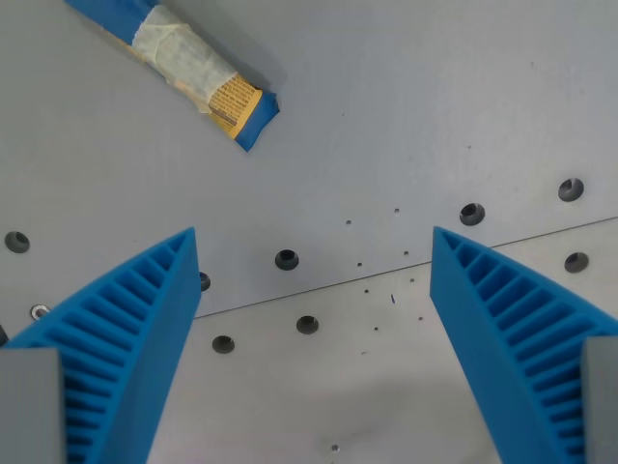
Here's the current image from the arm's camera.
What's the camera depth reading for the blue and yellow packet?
Depth: 33.7 cm.
